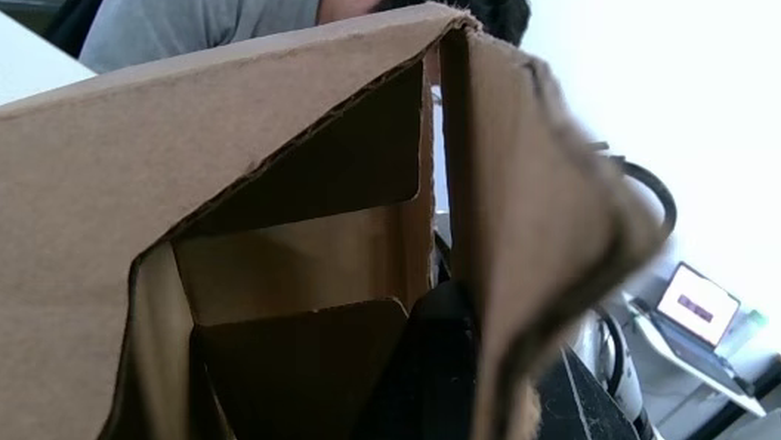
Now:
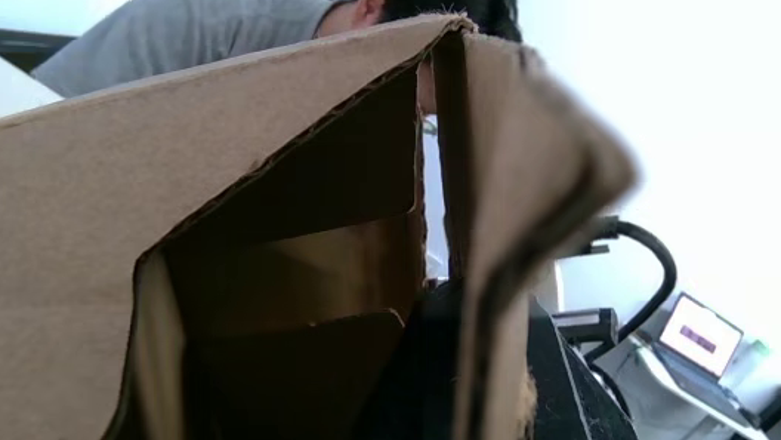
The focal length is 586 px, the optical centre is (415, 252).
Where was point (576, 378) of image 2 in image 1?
on the gripper
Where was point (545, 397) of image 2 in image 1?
on the gripper
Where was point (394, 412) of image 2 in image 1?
on the gripper
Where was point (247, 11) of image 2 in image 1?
out of view
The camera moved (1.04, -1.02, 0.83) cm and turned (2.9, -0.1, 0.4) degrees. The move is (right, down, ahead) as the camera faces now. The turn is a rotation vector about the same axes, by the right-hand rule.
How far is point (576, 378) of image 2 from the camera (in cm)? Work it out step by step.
In image 1: it moves with the camera, so can't triangulate
Estimated depth ≈ 7.0 cm
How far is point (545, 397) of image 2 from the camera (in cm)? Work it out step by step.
In image 1: it moves with the camera, so can't triangulate
Estimated depth ≈ 6.7 cm
